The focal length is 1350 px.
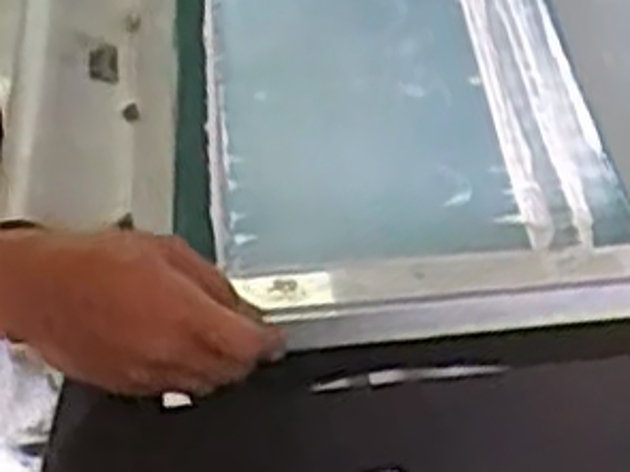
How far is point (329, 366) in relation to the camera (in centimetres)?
76.4

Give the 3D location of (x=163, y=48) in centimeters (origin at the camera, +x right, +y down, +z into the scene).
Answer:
(-9.8, -12.4, 90.9)

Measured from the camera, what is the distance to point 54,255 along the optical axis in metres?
0.700

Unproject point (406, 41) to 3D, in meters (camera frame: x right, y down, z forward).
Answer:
(0.067, -0.143, 0.995)

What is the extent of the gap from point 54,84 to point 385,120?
0.720ft

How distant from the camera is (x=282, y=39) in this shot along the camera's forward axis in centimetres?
103.2

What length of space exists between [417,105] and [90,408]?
1.062ft

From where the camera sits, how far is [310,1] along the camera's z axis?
106.1cm

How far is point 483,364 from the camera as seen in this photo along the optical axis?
2.553 feet

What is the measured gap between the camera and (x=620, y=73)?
0.923 meters

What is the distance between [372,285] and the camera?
774mm

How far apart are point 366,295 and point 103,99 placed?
24.5cm

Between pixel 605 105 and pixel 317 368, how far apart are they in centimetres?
28.4

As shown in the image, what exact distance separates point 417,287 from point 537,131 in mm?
199

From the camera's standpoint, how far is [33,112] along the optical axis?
891mm

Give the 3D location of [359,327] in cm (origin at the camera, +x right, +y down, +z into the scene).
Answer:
(2.5, 5.1, 75.5)

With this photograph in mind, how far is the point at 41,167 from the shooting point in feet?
2.814
